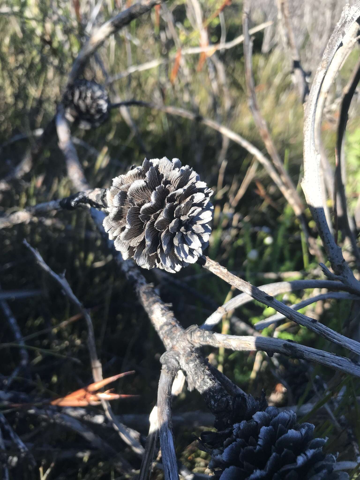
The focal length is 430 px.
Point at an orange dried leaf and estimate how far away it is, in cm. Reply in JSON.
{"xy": [91, 393], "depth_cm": 21.9}
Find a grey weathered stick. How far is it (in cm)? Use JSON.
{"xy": [173, 333], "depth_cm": 17.2}
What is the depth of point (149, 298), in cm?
19.1
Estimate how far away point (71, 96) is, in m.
0.27
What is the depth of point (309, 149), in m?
0.18
